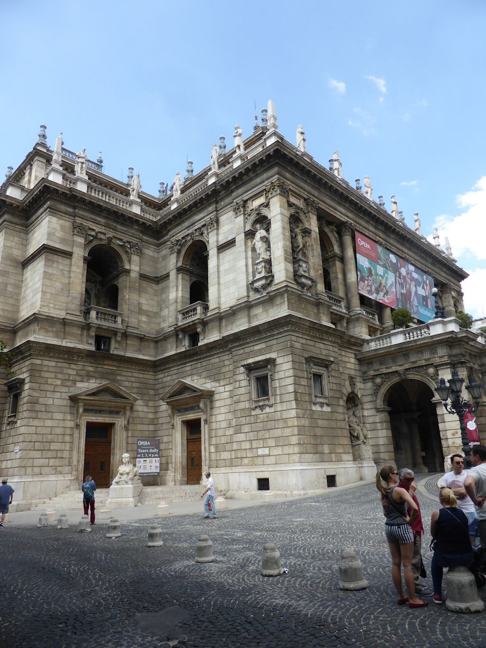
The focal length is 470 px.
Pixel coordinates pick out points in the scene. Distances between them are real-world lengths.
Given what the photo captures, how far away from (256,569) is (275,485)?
13.7 meters

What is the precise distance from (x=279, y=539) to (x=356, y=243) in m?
22.2

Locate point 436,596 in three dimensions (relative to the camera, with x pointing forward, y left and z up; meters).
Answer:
(5.88, -2.41, -3.39)

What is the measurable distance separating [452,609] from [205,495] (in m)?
11.4

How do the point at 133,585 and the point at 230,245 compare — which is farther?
the point at 230,245

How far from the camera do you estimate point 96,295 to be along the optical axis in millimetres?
33375

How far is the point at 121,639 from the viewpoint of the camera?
5.40 m

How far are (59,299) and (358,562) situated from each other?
23968 mm

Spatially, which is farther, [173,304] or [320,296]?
[173,304]

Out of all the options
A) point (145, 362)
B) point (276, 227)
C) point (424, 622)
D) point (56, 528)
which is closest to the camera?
point (424, 622)

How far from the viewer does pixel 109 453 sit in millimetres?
27500

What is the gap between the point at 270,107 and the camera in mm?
27188

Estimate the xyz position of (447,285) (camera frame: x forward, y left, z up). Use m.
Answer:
(41.91, -18.17, 3.41)

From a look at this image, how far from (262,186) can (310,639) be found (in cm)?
2420

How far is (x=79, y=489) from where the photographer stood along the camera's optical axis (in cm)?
2469

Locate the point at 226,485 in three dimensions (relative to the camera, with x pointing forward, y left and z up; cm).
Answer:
(2392, 85, -817)

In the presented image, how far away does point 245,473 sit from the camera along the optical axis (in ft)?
75.9

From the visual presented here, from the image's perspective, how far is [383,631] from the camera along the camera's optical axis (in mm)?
5230

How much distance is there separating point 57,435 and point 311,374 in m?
13.7

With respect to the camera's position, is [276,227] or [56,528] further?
[276,227]

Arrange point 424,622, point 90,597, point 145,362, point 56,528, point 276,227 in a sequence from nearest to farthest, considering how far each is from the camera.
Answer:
point 424,622 → point 90,597 → point 56,528 → point 276,227 → point 145,362

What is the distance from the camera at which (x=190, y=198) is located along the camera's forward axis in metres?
31.0

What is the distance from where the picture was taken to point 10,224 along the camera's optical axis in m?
29.6
